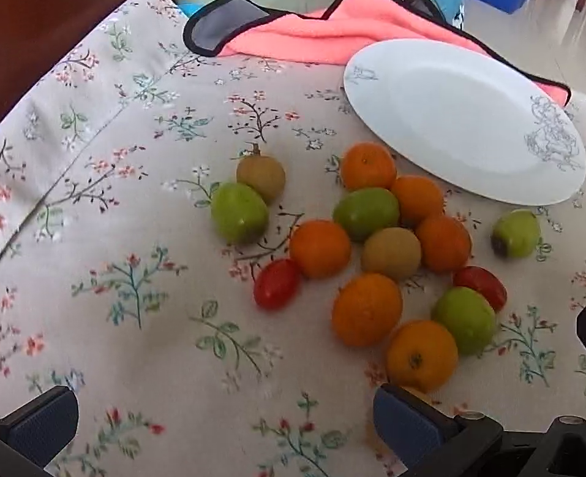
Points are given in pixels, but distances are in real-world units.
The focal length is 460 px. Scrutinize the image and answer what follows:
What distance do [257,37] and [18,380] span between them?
31.7cm

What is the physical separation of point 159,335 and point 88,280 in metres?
0.052

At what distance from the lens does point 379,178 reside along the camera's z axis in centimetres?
25.2

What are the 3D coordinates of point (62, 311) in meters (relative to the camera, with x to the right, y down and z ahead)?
(-0.113, 0.035, 0.202)

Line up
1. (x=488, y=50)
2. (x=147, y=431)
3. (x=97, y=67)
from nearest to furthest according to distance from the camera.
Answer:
1. (x=147, y=431)
2. (x=97, y=67)
3. (x=488, y=50)

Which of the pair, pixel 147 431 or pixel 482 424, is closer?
pixel 482 424

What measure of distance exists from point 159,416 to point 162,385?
1.5 cm

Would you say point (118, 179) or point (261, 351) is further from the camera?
point (118, 179)

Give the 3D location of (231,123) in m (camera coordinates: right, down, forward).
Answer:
(-0.040, -0.079, 0.304)

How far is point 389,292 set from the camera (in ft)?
0.647

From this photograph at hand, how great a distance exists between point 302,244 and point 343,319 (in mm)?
43

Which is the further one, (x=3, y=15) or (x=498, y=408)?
(x=3, y=15)

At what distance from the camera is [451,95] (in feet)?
1.163

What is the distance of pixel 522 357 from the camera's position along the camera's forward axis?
210 mm

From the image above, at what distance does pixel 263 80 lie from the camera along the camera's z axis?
348 millimetres

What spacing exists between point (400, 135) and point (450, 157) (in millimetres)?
38

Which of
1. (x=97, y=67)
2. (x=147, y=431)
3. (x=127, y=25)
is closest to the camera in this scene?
(x=147, y=431)

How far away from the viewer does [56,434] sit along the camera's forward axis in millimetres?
109

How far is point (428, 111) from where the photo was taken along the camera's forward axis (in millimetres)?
333

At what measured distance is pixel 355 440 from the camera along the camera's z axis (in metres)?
0.179

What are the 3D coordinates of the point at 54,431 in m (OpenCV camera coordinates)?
(-0.067, 0.055, 0.109)

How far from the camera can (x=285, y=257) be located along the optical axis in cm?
23.6

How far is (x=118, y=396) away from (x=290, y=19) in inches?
12.48
